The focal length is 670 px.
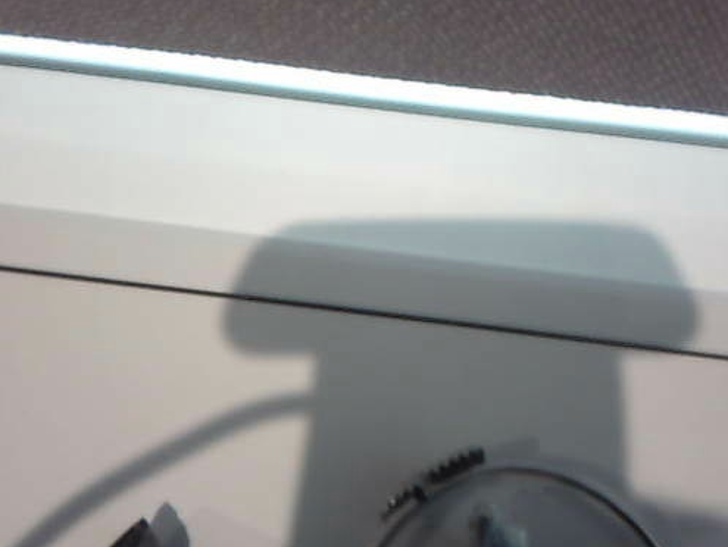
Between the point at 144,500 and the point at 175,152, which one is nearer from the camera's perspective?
the point at 144,500

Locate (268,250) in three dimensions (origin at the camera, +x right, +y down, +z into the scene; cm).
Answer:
(-1.9, -0.5, 13.5)

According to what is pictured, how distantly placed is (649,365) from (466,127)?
0.203 ft

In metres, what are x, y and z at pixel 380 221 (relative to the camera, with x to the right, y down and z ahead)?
(0.003, -0.011, 0.137)

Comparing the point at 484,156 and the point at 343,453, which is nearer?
the point at 343,453

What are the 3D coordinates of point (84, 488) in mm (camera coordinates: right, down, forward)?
(-47, 37, 116)

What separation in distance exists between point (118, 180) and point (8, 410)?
49mm

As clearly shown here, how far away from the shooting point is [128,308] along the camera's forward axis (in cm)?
12.9

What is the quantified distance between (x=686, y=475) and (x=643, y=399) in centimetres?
1.5

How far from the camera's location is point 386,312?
13.0cm

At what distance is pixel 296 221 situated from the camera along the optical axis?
13.7 centimetres

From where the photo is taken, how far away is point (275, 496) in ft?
0.372

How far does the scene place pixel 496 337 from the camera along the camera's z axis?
128 millimetres

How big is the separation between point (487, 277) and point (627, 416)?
3.7 cm

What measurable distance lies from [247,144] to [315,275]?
34 mm

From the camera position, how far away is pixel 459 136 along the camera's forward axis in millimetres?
144

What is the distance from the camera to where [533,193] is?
0.458 feet

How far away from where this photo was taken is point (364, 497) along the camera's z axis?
0.371 feet

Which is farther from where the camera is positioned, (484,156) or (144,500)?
(484,156)

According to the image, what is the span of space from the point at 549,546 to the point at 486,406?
3.6cm

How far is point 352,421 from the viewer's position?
0.391 ft
